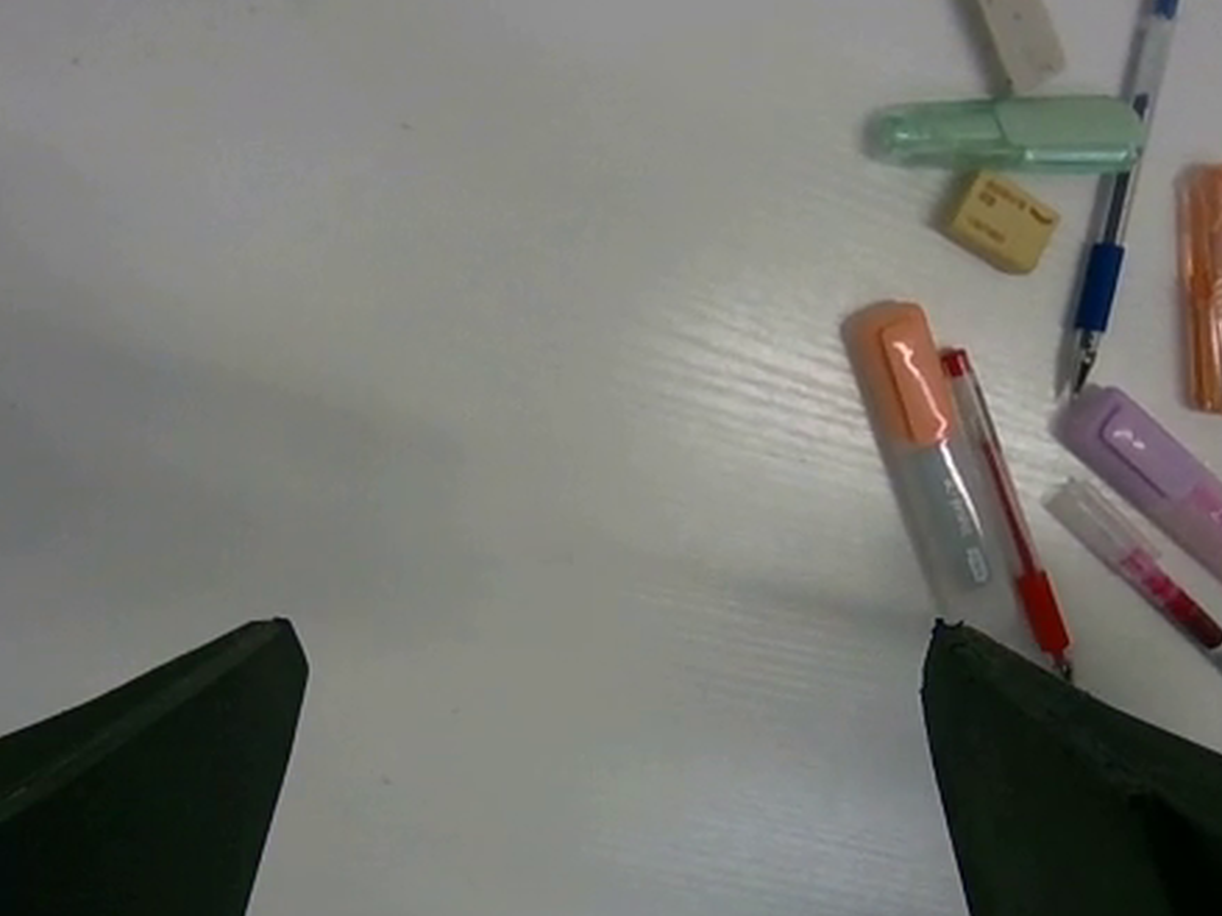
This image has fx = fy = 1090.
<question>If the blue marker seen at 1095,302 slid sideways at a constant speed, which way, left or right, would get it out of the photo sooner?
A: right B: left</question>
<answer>A</answer>
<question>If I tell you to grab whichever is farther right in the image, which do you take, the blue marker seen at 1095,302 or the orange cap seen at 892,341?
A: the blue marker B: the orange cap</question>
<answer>A</answer>
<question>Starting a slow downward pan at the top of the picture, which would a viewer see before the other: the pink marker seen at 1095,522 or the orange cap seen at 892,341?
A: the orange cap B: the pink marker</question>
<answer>A</answer>
